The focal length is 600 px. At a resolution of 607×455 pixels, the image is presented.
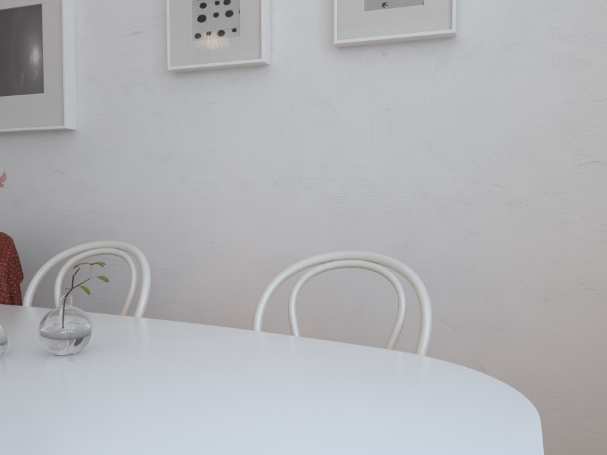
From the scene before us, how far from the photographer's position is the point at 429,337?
1.10 metres

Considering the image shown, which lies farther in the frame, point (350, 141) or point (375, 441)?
point (350, 141)

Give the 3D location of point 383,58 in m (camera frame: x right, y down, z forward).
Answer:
(0.21, -0.45, 1.58)

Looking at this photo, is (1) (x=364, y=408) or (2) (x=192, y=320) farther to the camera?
(2) (x=192, y=320)

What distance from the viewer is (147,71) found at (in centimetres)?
183

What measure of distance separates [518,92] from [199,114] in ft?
2.92

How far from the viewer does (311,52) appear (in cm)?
165

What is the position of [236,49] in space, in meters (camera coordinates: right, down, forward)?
(-0.19, -0.50, 1.68)

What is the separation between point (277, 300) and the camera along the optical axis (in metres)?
1.72

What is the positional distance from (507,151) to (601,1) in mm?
395

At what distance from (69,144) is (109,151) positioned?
6.3 inches

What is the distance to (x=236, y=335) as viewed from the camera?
3.71ft

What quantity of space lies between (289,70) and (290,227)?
0.44 m

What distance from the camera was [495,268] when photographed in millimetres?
1510

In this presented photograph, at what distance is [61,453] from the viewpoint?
602 millimetres

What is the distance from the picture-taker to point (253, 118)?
1715 millimetres

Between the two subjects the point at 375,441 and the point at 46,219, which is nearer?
the point at 375,441

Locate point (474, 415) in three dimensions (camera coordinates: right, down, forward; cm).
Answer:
(21, 23, 72)

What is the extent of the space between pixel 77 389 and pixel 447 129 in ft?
3.61

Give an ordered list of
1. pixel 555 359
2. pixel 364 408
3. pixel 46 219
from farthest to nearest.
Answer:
1. pixel 46 219
2. pixel 555 359
3. pixel 364 408

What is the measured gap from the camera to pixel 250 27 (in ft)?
5.44

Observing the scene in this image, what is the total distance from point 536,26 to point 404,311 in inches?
31.3

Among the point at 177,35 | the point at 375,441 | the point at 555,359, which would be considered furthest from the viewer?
the point at 177,35
